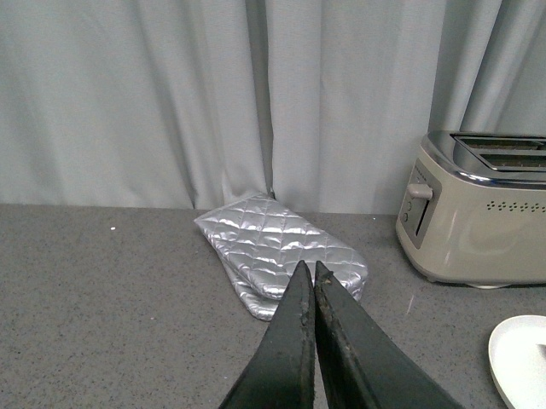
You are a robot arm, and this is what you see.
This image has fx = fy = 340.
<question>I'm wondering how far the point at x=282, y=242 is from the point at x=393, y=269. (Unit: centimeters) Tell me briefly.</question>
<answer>~17.9 cm</answer>
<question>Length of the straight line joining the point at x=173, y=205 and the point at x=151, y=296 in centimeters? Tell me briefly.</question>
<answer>It comes to 23.1 cm.</answer>
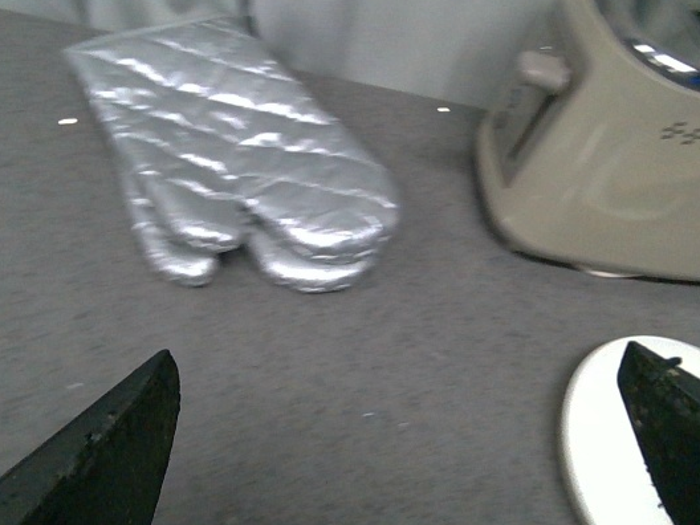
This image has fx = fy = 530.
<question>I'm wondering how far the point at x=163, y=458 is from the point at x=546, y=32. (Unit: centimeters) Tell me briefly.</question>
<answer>~37.8 cm</answer>
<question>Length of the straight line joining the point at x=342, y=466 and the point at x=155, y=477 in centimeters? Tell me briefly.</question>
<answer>It comes to 22.7 cm.</answer>
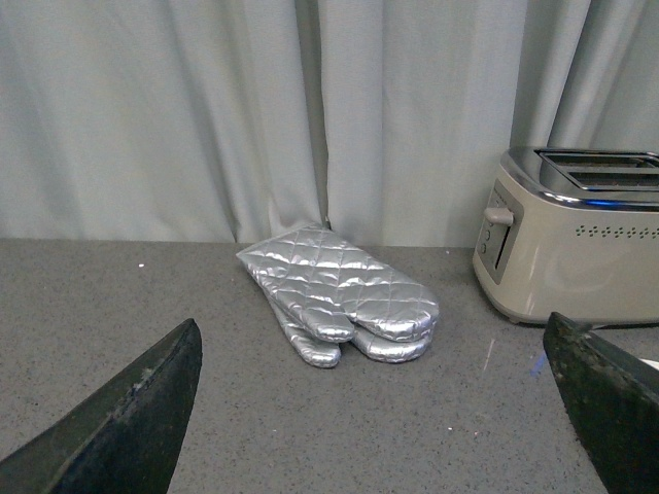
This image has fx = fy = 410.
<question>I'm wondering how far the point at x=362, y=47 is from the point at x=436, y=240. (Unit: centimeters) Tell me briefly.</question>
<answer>~31.9 cm</answer>
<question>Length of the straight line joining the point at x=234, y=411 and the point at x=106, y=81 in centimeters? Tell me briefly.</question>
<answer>It comes to 45.4 cm.</answer>
